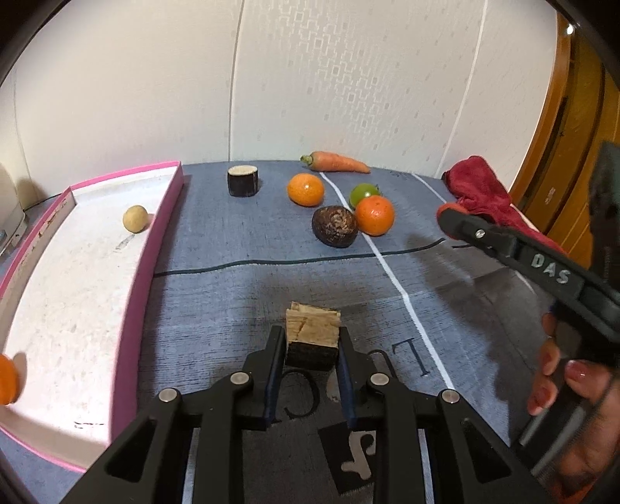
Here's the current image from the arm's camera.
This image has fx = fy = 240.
Does this frame include the small pale round fruit? Write 1 for yes and 0 for no.
1
Which one is more in the foreground, the surface at 367,296 or the surface at 476,152?
the surface at 367,296
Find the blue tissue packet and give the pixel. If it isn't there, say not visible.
not visible
